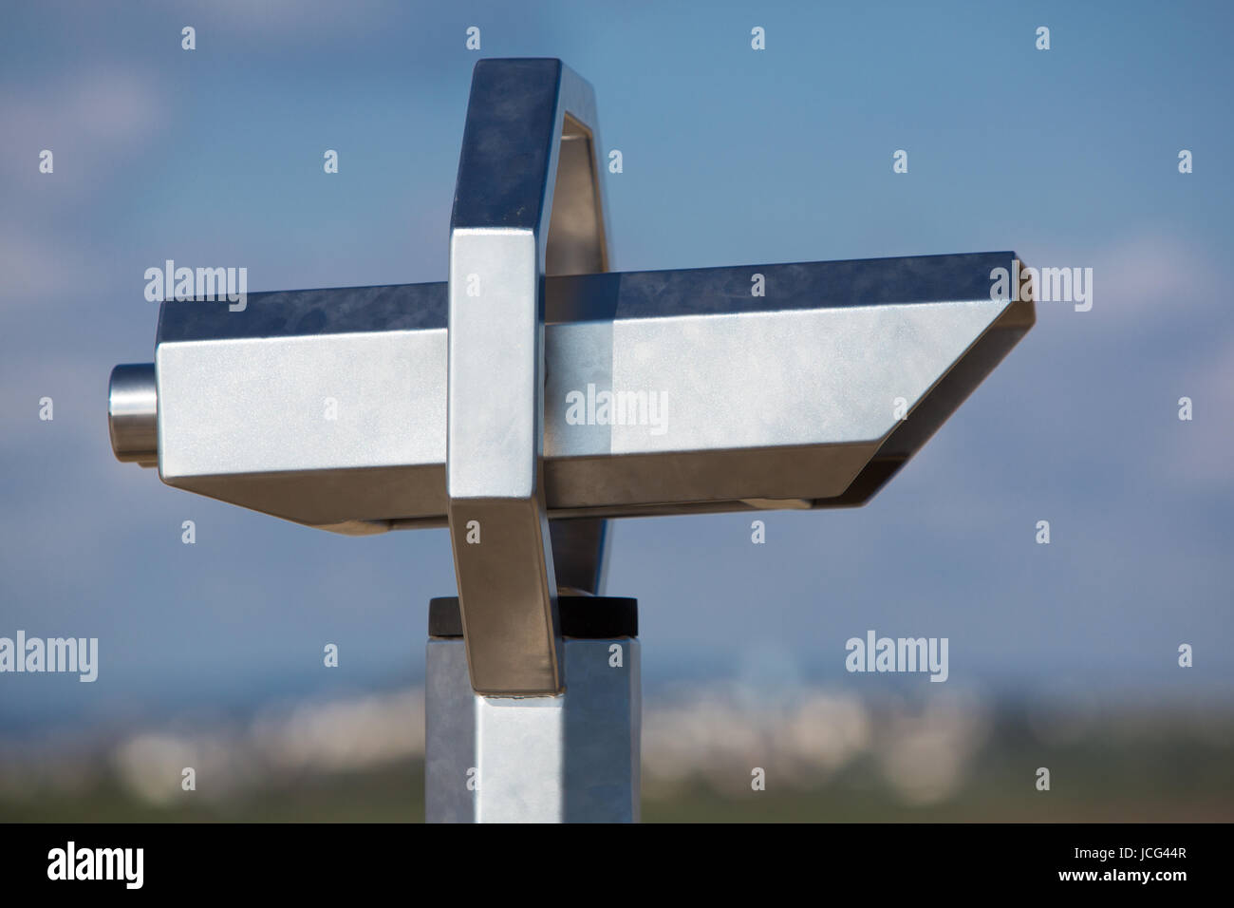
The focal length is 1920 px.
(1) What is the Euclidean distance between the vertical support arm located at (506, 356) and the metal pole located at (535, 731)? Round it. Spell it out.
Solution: Twenty-one centimetres.
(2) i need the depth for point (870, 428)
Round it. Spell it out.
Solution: One hundred centimetres.
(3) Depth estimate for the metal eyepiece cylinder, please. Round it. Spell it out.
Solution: One hundred six centimetres.
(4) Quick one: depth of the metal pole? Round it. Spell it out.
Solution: One hundred four centimetres.
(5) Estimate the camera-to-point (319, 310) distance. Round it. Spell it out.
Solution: One hundred four centimetres.
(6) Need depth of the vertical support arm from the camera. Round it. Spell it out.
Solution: Ninety-eight centimetres.
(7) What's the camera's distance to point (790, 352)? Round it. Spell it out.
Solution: One hundred centimetres.
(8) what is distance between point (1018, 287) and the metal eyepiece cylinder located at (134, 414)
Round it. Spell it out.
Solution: Forty-nine centimetres.
